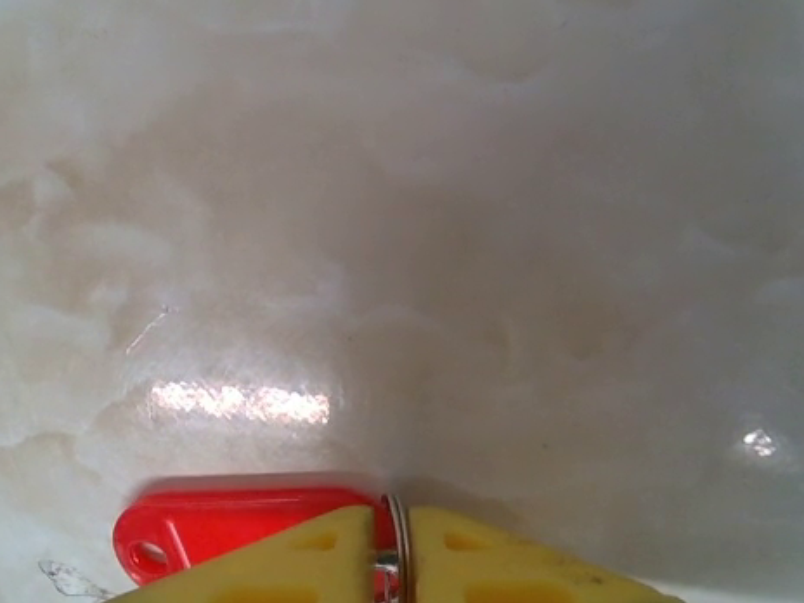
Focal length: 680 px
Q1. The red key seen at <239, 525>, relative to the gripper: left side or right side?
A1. Pretty sure it's left.

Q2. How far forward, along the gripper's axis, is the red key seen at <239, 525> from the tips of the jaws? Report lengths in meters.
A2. Still 0.008 m.

